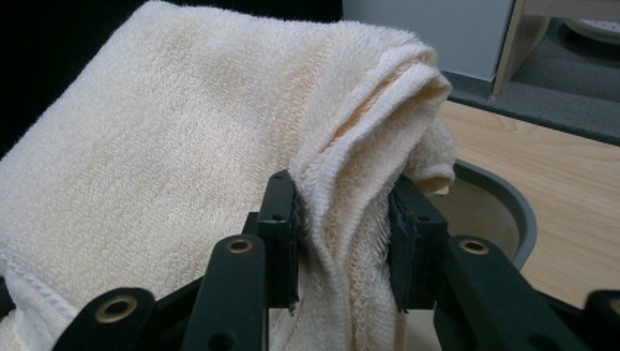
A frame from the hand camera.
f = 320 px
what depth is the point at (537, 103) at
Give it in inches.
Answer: Looks like 47.6 inches.
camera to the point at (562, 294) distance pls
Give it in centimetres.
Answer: That's 21.0 centimetres.
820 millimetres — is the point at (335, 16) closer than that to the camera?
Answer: Nope.
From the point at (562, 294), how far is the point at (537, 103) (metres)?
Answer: roughly 1.276 metres
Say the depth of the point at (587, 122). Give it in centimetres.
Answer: I'd estimate 109.8 centimetres.
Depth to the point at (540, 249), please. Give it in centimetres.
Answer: About 23.4 centimetres from the camera.
